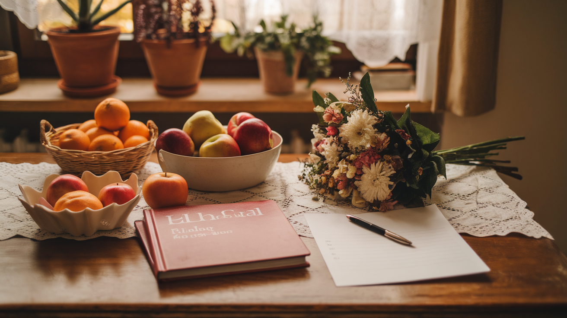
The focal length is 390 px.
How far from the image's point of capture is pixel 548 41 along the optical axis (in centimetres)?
145

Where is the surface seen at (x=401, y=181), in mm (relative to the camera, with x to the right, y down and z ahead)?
(259, 49, 845)

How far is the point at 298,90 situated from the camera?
67.8 inches

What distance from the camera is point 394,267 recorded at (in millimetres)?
646

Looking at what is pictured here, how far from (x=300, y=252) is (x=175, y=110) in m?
1.09

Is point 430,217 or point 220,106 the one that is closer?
point 430,217

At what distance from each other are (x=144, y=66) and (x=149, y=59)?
1.17ft

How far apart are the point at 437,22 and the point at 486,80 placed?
29 cm

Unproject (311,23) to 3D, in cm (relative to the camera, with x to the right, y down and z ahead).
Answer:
(12, -58, 166)

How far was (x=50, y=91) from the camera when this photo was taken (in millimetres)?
1634

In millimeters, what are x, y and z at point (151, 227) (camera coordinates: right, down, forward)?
(-244, 128, 713)

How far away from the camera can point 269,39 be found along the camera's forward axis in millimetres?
1533

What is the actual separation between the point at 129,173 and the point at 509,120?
1.44m

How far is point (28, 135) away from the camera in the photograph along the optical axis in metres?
1.77

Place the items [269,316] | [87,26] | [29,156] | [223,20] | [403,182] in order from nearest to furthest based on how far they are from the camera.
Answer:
1. [269,316]
2. [403,182]
3. [29,156]
4. [87,26]
5. [223,20]

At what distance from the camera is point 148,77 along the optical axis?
1.91 metres

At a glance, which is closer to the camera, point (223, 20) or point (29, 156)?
point (29, 156)

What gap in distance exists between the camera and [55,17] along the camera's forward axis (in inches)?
59.2

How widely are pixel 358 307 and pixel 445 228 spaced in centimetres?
30

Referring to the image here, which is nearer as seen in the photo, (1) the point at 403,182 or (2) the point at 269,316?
(2) the point at 269,316

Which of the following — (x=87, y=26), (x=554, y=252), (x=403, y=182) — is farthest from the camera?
(x=87, y=26)

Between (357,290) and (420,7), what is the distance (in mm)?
1222

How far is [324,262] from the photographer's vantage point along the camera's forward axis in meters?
0.67
